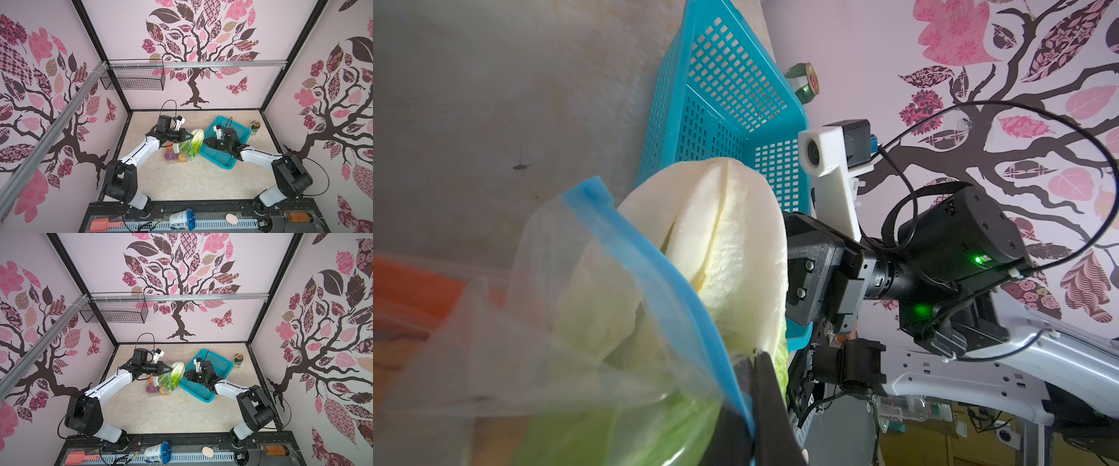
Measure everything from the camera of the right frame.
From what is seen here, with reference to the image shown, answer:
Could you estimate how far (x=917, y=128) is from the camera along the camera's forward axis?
580 mm

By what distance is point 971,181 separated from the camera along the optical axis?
563 millimetres

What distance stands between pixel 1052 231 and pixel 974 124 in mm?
253

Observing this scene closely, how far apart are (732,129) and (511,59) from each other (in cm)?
28.1

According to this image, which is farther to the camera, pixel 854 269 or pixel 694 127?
pixel 694 127

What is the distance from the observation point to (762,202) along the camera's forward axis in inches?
4.62

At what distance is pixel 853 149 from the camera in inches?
7.61

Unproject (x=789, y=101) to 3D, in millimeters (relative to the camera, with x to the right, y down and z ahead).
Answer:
(61, -179, 413)

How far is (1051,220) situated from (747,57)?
2.168ft

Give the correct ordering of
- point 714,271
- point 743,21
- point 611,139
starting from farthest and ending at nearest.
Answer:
point 743,21, point 611,139, point 714,271

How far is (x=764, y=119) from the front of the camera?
0.44 meters

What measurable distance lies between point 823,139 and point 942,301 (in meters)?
0.18

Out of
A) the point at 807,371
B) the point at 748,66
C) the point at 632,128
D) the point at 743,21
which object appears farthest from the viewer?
the point at 807,371

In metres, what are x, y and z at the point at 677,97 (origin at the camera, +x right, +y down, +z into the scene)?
(-0.058, -0.094, 0.210)

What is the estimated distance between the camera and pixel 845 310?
18.8 centimetres

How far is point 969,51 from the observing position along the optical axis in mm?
503

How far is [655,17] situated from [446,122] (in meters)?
0.26

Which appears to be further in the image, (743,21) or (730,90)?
(730,90)

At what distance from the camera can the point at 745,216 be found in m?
0.11

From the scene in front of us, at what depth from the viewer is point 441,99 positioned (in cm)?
17.7

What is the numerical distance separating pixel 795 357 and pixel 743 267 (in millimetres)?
470

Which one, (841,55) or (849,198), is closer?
(849,198)

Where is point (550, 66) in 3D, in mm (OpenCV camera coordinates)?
(-179, -130, 233)
